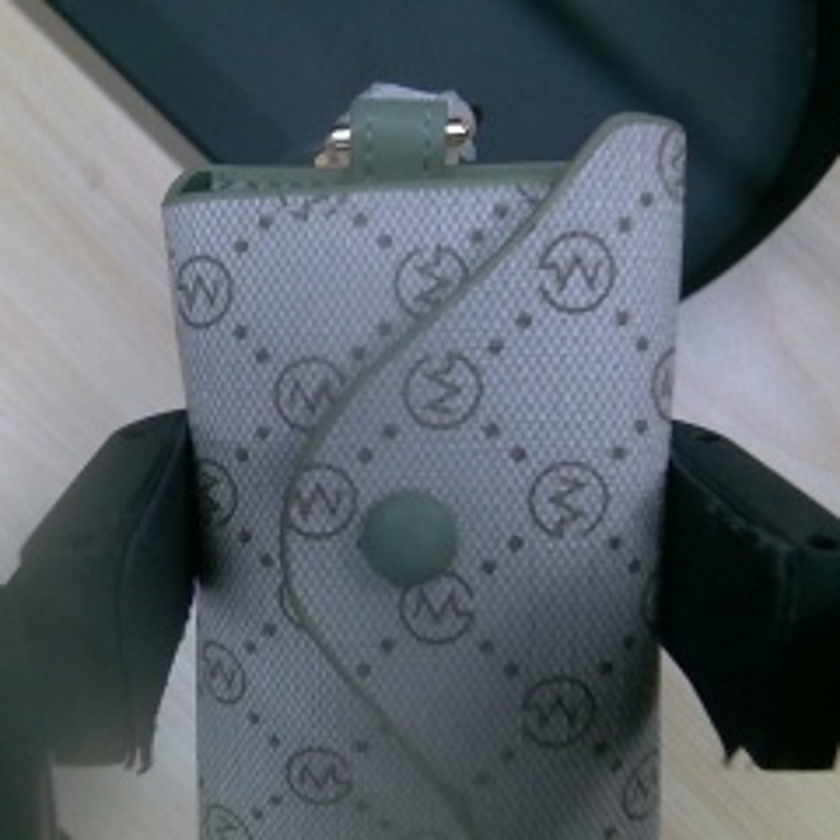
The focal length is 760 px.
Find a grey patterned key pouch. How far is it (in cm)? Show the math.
Location: (421, 302)
Endpoints: (197, 469), (663, 469)
Apparent size = 663 - 197 = 466 px
Real size: about 5.2 cm
Depth = focal length * real size / apparent size = 760 * 5.2 / 466 = 8.5 cm
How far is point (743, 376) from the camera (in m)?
0.204
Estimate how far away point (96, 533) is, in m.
0.071
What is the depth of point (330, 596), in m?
0.084
